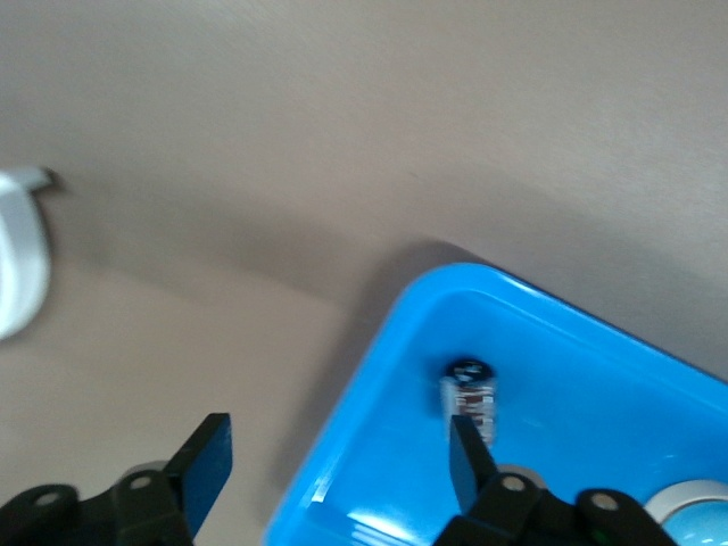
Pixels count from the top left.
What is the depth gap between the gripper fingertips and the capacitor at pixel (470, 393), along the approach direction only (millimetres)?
Around 75 millimetres
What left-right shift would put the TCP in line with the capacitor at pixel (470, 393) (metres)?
Right by 0.066 metres
